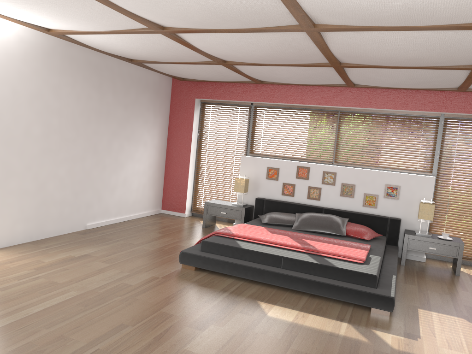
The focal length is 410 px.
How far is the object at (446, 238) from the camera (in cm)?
535.6
